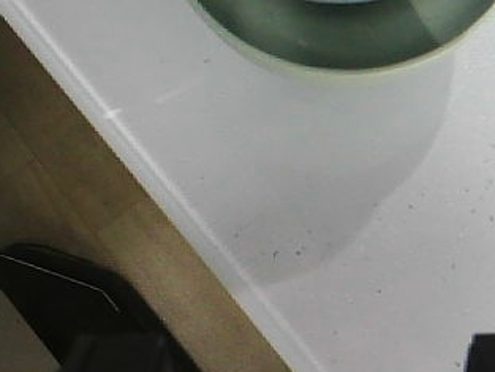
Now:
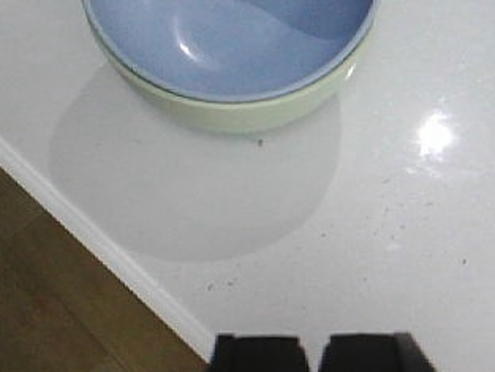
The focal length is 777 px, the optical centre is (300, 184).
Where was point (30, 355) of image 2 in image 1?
[91, 172]
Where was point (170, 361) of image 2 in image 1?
hidden
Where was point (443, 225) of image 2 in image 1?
out of view
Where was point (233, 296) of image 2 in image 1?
[302, 269]
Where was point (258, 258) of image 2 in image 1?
[334, 227]
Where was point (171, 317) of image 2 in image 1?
[231, 284]
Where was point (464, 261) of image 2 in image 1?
out of view
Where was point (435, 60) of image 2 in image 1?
out of view
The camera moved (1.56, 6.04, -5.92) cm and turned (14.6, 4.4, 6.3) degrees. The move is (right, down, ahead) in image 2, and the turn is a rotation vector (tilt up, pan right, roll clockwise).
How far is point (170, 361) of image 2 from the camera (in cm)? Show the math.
In image 1: hidden, so can't triangulate
Estimated depth ≈ 119.0 cm
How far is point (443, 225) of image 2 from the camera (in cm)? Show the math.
In image 1: out of view, so can't triangulate
Estimated depth ≈ 36.5 cm
